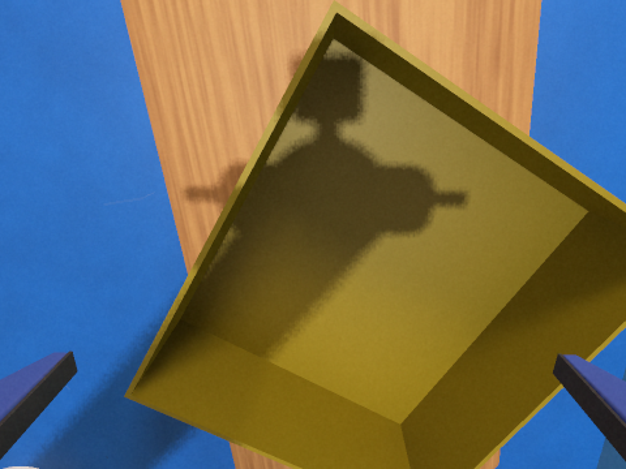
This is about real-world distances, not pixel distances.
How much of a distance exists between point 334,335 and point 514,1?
248 mm

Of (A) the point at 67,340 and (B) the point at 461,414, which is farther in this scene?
(A) the point at 67,340

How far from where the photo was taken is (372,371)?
1.001 feet

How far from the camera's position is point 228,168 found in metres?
0.254

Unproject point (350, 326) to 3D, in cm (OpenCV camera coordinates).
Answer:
(2.9, 7.1, 29.1)

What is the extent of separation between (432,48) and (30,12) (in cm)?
23.6

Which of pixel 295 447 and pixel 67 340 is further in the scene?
pixel 67 340

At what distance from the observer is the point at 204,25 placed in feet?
0.739

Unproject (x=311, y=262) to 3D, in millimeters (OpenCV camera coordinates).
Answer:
(-1, 20, 273)

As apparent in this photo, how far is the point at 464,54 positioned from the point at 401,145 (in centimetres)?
6.4

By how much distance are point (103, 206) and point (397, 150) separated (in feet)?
0.667

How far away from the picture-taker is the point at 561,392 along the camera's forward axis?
0.311 meters

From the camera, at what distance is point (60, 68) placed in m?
0.237

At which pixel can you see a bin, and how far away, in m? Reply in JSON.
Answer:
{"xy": [395, 274], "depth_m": 0.274}

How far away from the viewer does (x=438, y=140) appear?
240mm

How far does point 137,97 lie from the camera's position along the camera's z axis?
24.2 cm

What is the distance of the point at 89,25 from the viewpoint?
0.750 feet
